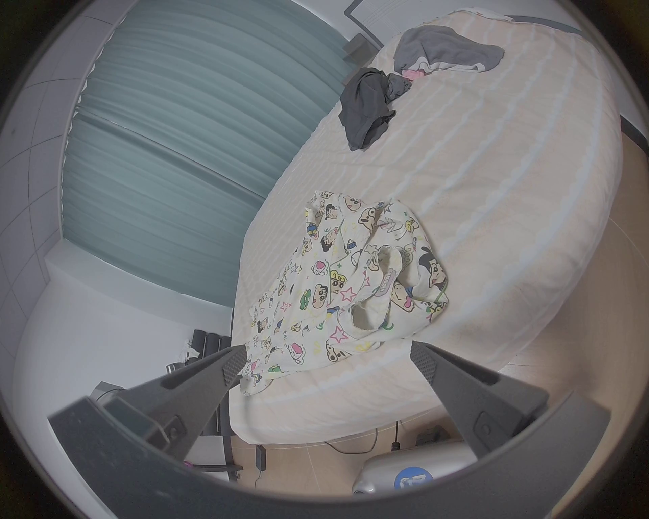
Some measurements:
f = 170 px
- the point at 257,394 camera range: 0.40 m
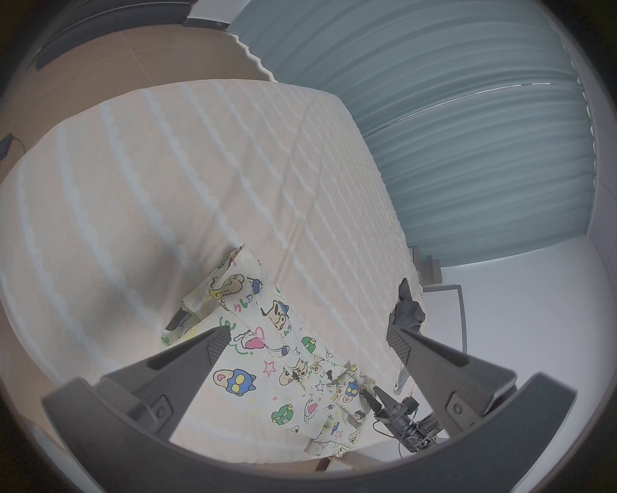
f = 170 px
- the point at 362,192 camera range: 0.70 m
